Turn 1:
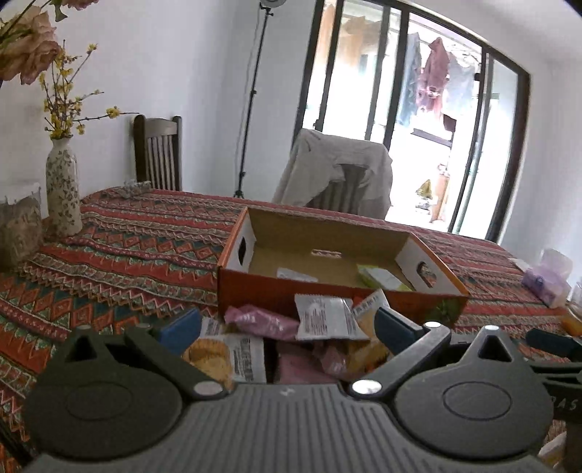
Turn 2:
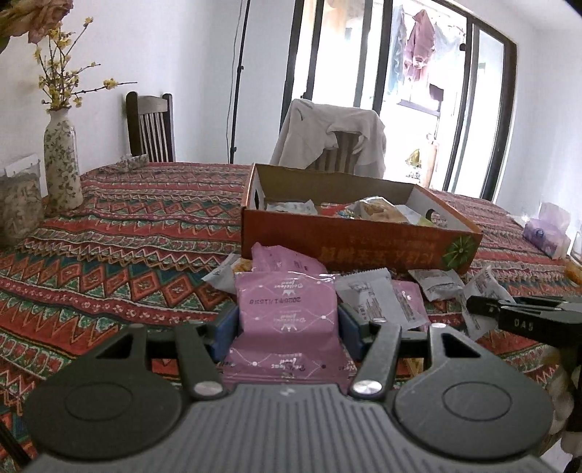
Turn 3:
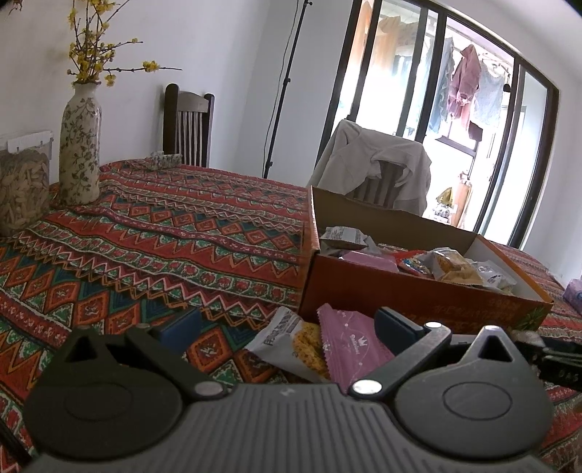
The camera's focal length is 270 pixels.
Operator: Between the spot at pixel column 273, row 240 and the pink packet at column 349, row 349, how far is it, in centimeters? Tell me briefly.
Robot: Estimated: 22.8 cm.
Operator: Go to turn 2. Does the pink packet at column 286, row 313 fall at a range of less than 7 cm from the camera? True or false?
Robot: false
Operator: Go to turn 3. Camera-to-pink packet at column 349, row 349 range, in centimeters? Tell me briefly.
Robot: Maybe 16.1 cm.
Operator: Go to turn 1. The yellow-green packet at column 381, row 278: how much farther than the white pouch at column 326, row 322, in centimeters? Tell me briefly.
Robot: 17.5 cm.
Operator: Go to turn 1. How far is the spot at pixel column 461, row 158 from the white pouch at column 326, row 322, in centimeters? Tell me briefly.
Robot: They're about 415.9 cm apart.
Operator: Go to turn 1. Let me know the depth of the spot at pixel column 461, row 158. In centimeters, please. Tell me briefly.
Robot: 328.3 cm or so.
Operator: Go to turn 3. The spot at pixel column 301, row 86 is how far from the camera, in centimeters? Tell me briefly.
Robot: Maybe 167.5 cm.
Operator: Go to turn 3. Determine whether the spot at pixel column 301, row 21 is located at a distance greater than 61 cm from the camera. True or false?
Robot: true
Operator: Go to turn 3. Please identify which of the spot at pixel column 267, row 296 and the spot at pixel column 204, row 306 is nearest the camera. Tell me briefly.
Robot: The spot at pixel column 204, row 306 is in front.
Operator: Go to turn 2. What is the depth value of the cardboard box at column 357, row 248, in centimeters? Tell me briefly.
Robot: Roughly 30.2 cm.
